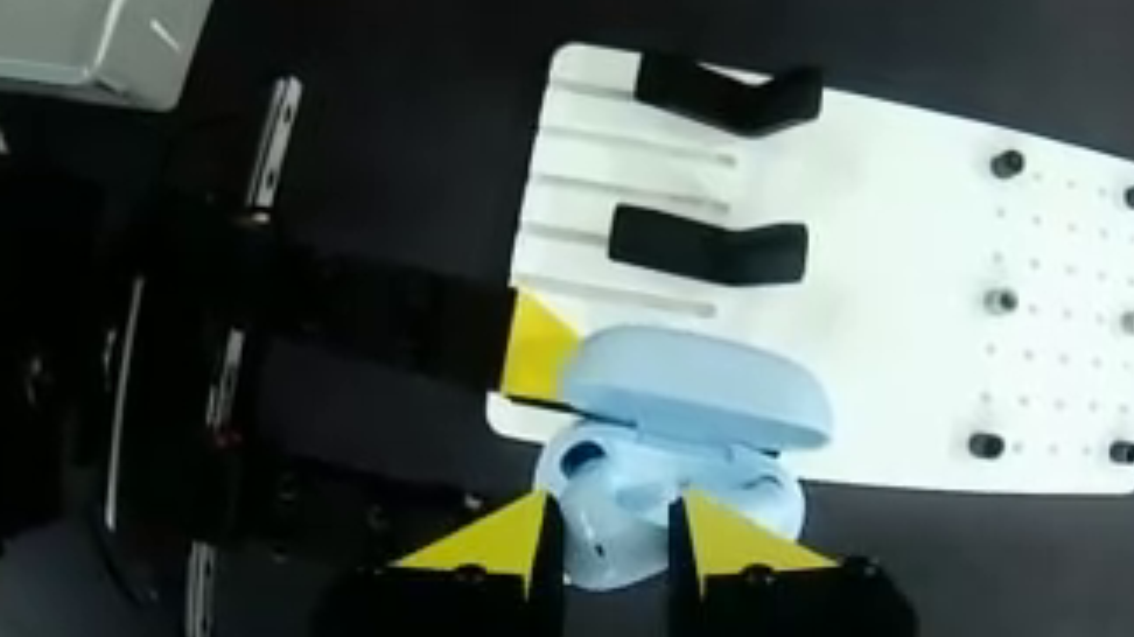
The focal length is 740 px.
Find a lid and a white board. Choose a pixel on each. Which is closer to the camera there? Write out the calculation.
Lid: at (701, 390), depth ≈ 11.9 cm
White board: at (911, 222), depth ≈ 29.2 cm
Compare the depths: 11.9 < 29.2
Closer: lid
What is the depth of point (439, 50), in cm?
30.0
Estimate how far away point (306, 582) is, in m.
0.254
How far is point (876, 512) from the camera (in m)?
0.273
